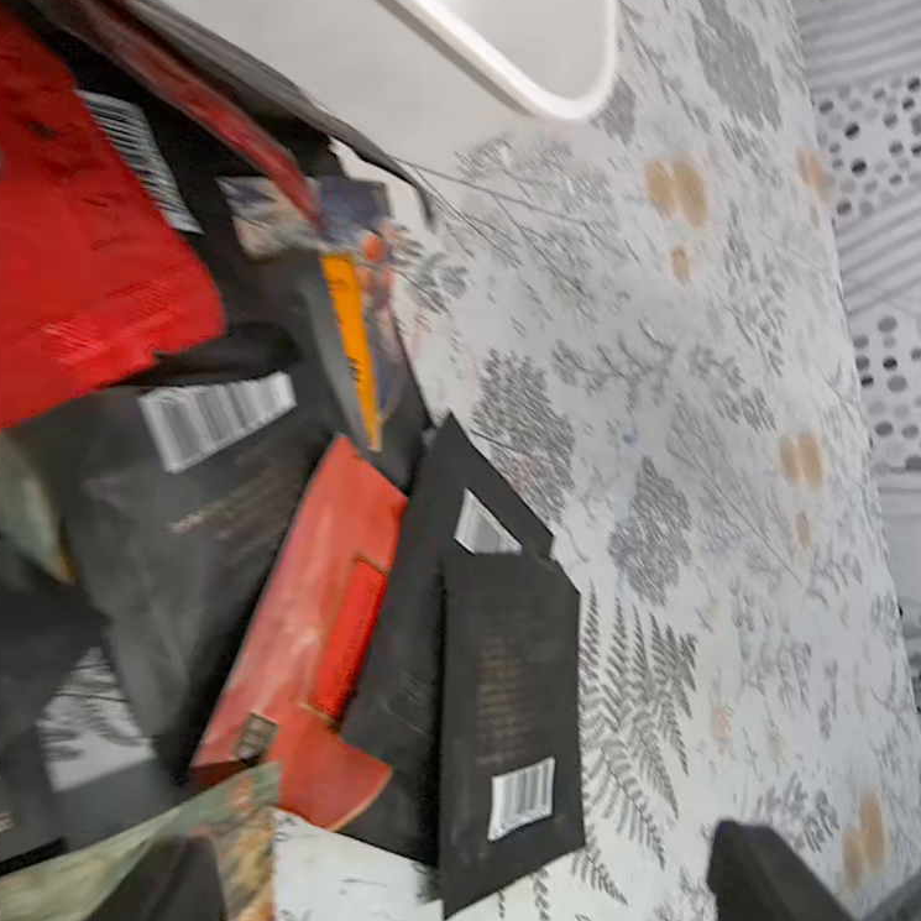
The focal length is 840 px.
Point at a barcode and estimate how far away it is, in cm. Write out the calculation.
Position in the image: (209, 415)
Edges: (151, 436), (289, 382)
Size in pixels = sqrt((289 - 151)^2 + (436 - 382)^2) = 148 px
True size ≈ 3.5 cm
Depth = focal length * true size / size in pixels = 840 * 3.5 / 148 = 19.9 cm
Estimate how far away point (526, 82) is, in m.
0.221
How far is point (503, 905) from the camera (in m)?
0.247
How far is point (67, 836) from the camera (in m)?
0.153
